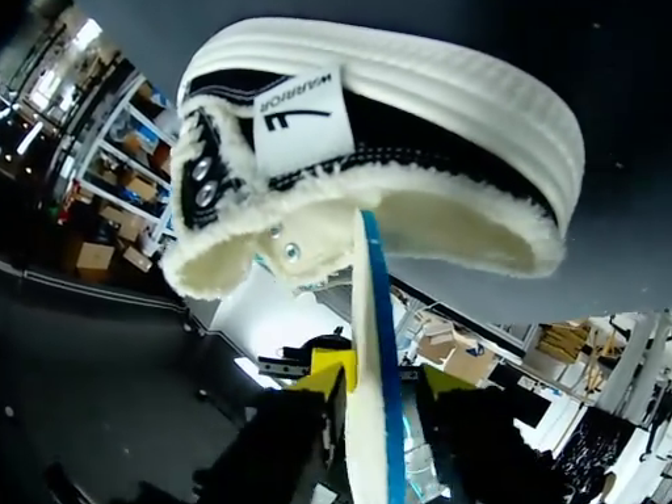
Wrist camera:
- Which object, the surface at x=532, y=302 or the surface at x=327, y=231, has more distance to the camera?
- The surface at x=532, y=302 is the farther one.
- Give me the depth of the surface at x=172, y=271.
- The surface at x=172, y=271 sits about 4.4 inches away.
- distance camera the surface at x=583, y=336
- That's 68.4 inches.
- The surface at x=235, y=344 farther than the surface at x=175, y=431 by?
- 53.0 inches more distance.
- Let me know the depth of the surface at x=415, y=62.
- It's 2.8 inches away.
